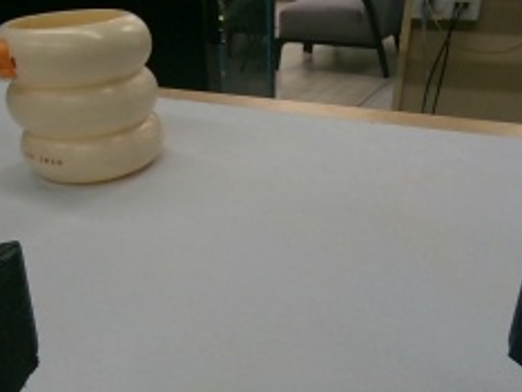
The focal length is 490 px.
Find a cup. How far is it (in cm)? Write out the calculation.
Pixel: (83, 94)
Edge pixels: (7, 106), (157, 86)
Span in pixels = √((157 − 7)² + (106 − 86)²) = 151 px
Actual span ≈ 10.0 cm
Distance from the camera = focal length × actual span / span in pixels = 490 × 10.0 / 151 = 32.5 cm
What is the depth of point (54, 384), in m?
0.188
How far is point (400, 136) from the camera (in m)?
0.387
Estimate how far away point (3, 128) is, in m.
0.454
